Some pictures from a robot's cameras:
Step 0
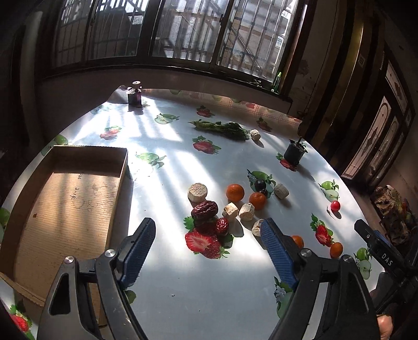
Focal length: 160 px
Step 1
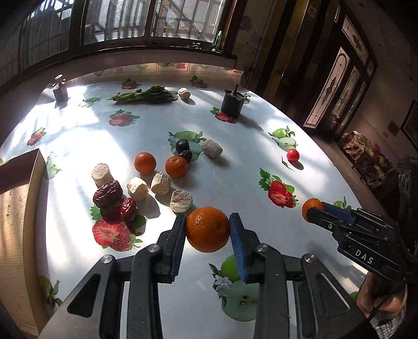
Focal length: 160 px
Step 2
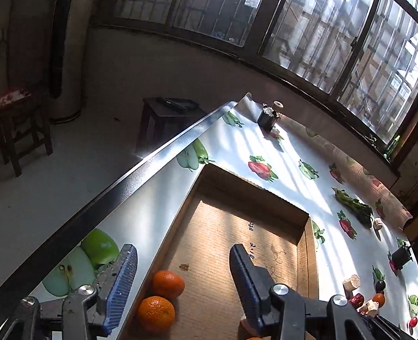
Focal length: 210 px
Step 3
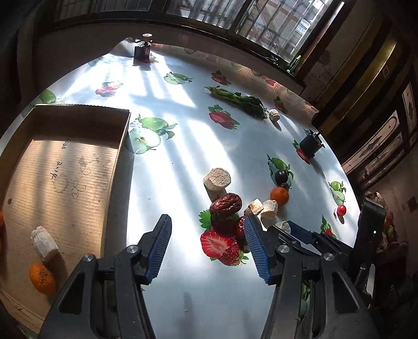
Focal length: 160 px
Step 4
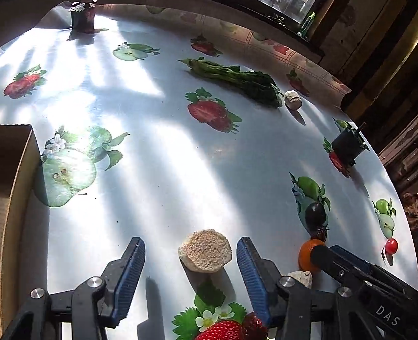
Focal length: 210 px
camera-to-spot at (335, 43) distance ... 95.5 centimetres.
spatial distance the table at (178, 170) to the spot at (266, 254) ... 10.8 centimetres.
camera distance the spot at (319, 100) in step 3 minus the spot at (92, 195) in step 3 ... 96.4 centimetres.
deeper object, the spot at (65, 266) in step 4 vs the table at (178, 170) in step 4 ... The table at (178, 170) in step 4.
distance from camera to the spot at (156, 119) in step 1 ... 33.5 centimetres.
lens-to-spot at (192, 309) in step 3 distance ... 12.5 centimetres.
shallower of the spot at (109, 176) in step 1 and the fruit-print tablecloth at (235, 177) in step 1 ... The spot at (109, 176) in step 1.
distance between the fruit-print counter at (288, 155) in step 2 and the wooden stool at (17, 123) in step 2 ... 170.1 centimetres.
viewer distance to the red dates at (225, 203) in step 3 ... 18.8 centimetres.
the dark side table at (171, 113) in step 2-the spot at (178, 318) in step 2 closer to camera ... The spot at (178, 318) in step 2.
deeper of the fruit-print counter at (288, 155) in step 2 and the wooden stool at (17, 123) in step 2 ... The wooden stool.
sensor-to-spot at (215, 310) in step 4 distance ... 12.2 centimetres.
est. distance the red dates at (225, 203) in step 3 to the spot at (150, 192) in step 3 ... 9.2 centimetres.
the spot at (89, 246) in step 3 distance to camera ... 12.0 centimetres.
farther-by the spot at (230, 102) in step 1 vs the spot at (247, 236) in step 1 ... 30.9 centimetres.
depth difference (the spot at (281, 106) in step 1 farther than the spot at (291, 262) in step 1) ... 119.5 centimetres.
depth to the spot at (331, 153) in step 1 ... 227.1 centimetres.
